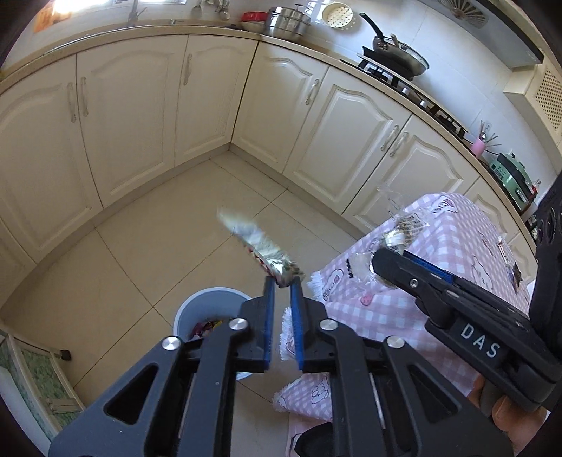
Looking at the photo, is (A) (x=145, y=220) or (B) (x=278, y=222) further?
(B) (x=278, y=222)

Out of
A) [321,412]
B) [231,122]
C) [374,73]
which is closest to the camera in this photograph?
[321,412]

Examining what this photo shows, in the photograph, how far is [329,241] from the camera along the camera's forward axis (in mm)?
1149

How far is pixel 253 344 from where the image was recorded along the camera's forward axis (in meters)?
0.074

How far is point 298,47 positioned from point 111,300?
52.40 inches

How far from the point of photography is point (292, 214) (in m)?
1.190

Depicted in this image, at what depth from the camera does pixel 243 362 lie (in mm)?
67

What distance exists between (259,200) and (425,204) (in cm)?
93.0

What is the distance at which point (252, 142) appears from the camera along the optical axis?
1.225m

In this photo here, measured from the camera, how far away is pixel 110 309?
58.2cm

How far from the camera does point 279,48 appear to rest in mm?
786

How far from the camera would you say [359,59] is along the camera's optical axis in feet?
3.415

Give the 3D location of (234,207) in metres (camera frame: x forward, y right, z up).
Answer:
(1.085, -0.236, 0.108)

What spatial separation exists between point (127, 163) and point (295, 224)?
883mm

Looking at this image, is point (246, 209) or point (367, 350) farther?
point (246, 209)

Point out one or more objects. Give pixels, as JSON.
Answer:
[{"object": "wrapper", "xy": [258, 246]}]

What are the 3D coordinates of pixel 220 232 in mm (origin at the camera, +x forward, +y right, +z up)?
(969, -277, -16)

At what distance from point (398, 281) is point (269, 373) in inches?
28.76
